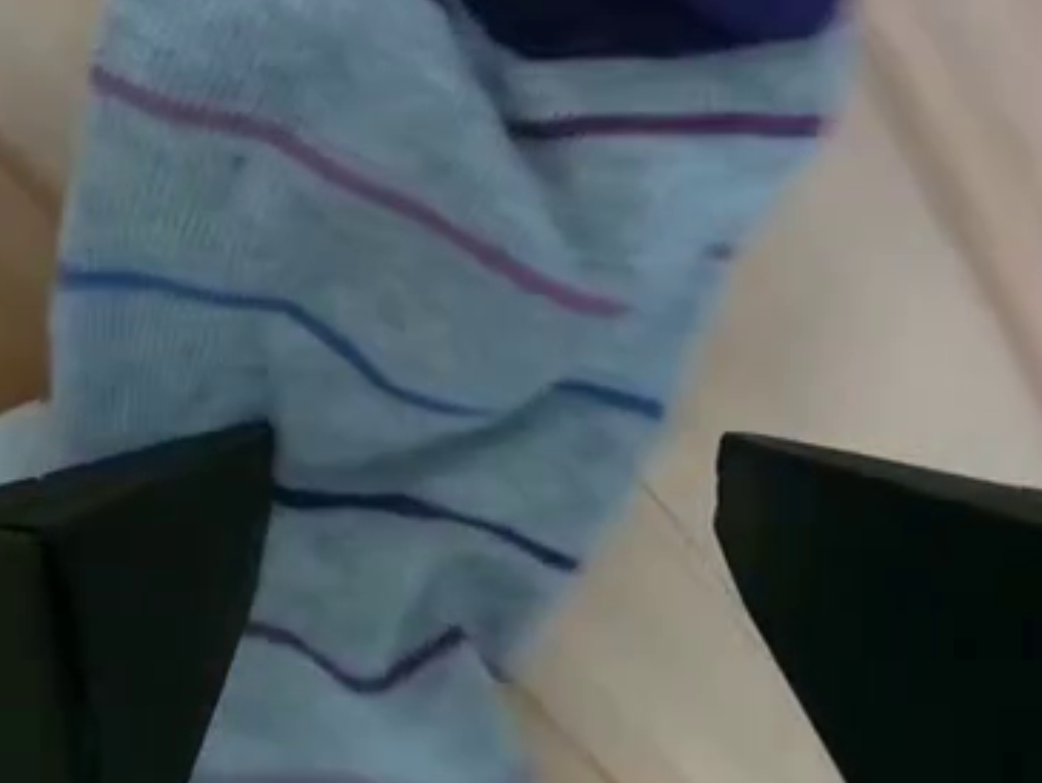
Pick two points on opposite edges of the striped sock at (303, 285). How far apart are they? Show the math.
Physical size ≈ 7.1 cm
Edge pixels: (64, 244), (683, 352)
Size in the image = √((683 − 64)² + (352 − 244)²) = 628 px
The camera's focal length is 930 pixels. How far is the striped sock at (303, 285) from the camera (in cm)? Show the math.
Depth = focal length × physical size / size in the image = 930 × 7.1 / 628 = 10.5 cm
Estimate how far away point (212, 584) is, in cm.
9.2
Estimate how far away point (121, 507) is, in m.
0.07
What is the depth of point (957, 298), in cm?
11.4
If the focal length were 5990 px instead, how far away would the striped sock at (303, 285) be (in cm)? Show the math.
Depth = focal length × physical size / size in the image = 5990 × 7.1 / 628 = 67.7 cm
